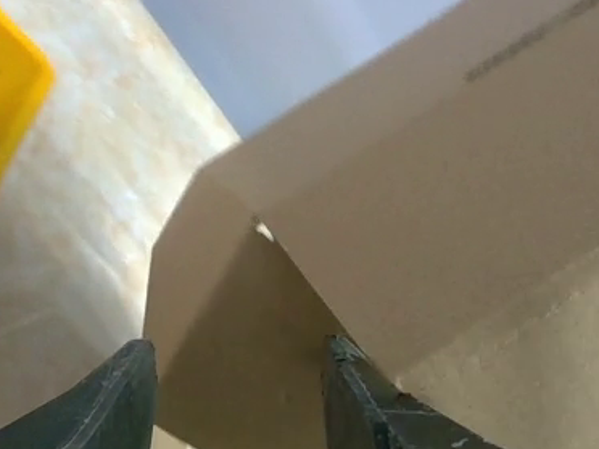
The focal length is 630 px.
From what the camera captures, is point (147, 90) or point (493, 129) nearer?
point (493, 129)

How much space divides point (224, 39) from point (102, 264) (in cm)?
43.0

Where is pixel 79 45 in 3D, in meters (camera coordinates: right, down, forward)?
(-0.206, -0.168, 0.583)

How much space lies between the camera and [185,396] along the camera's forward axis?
0.183 m

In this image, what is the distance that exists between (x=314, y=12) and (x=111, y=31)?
0.853 ft

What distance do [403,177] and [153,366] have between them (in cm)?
8.0

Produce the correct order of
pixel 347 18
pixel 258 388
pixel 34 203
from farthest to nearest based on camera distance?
pixel 347 18, pixel 34 203, pixel 258 388

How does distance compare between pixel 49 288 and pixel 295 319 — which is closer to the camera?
pixel 295 319

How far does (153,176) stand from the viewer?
23.55 inches

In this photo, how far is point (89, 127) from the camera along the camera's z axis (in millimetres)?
542

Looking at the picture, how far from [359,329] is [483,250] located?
0.107 ft

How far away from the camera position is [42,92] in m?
0.412

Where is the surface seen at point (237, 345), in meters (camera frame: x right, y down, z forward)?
(-0.018, 0.035, 0.177)

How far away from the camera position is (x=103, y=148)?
0.547 metres

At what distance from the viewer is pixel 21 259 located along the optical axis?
41.0cm

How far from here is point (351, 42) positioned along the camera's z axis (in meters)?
0.804

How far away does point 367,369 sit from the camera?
119 mm

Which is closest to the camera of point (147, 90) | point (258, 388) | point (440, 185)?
point (440, 185)

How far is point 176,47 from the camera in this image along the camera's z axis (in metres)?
0.825

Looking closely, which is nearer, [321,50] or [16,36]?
[16,36]

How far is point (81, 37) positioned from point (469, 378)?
55.7 centimetres

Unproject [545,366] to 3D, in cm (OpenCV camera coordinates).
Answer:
(5.3, 3.1, 14.2)

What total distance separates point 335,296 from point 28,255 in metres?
0.332
